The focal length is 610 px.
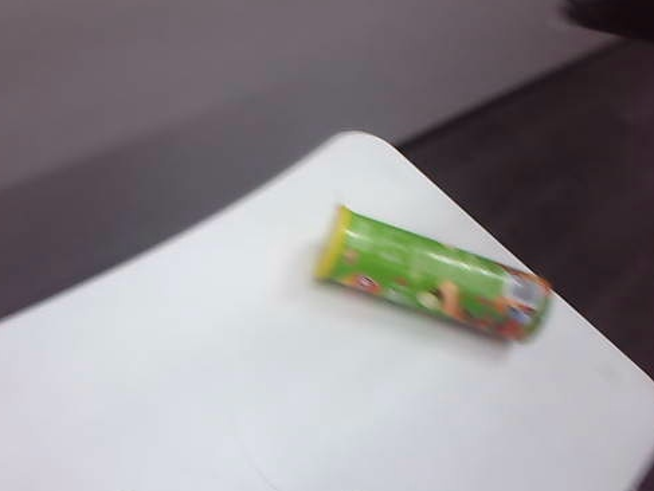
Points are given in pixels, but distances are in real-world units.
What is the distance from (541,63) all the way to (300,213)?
5.457ft

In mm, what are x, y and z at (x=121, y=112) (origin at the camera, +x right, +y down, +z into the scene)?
(-302, -196, 895)

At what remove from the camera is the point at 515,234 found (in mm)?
1683

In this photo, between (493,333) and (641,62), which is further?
(641,62)

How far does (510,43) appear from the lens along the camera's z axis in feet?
5.695

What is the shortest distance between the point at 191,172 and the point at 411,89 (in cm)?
65.1

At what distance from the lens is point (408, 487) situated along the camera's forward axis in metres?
0.477

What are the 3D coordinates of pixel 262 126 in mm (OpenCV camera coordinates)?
(-125, -230, 1190)

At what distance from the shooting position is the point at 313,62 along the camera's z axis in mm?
1150

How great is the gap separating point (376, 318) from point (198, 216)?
0.772 metres

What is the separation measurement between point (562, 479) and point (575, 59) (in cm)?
203.1

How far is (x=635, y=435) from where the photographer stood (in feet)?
1.877

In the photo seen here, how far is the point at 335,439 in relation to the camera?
0.485 m

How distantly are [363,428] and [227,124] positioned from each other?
739 millimetres

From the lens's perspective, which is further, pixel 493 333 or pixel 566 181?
pixel 566 181

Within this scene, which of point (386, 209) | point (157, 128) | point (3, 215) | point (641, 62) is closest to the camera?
point (386, 209)

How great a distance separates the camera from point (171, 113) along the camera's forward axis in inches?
38.24

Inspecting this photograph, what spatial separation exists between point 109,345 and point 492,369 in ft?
1.126

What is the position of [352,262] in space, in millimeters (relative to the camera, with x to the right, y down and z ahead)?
(22, 15, 536)

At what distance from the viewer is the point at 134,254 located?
1196mm

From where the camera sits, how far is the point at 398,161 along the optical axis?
0.723m

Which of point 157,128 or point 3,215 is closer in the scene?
point 3,215

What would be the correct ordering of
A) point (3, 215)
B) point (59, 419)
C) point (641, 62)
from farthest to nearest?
point (641, 62), point (3, 215), point (59, 419)
